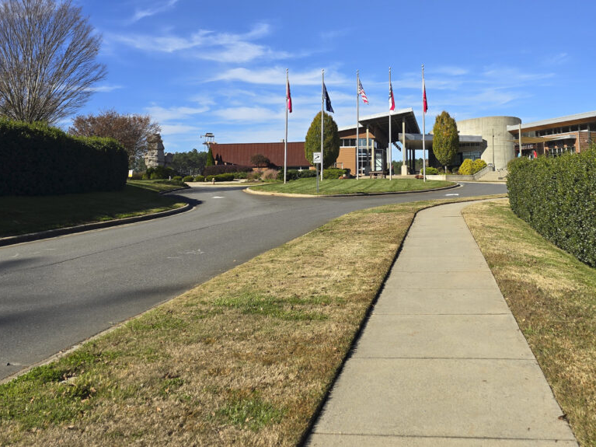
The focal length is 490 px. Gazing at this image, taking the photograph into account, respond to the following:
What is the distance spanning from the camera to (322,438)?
3.20 meters

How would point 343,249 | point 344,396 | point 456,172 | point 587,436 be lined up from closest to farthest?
point 587,436
point 344,396
point 343,249
point 456,172

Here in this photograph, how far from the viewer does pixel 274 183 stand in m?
49.6

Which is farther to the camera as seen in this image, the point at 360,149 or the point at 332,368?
the point at 360,149

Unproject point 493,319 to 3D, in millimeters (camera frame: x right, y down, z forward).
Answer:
(2255, 1114, 5493)

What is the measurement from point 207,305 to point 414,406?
3.49m

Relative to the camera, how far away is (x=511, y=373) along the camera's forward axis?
4.04 metres

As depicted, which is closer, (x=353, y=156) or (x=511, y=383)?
(x=511, y=383)

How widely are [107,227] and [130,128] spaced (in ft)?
144

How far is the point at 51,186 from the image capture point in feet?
71.3

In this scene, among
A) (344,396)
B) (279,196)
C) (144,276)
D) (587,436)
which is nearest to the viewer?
(587,436)

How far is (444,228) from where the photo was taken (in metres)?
13.5

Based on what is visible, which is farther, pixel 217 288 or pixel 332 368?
pixel 217 288

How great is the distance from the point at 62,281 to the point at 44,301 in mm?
1308

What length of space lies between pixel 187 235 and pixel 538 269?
31.4 feet

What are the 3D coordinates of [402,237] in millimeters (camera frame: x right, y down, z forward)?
(2634, 350, 12069)

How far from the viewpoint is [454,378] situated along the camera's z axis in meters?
3.98

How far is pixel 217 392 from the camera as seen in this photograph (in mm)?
3821

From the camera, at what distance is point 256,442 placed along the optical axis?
3.11 meters

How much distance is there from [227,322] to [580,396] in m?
3.61

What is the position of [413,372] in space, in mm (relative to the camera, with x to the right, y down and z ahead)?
(999, 1286, 4142)

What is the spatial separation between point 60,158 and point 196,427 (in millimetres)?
21827

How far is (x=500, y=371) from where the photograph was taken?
161 inches
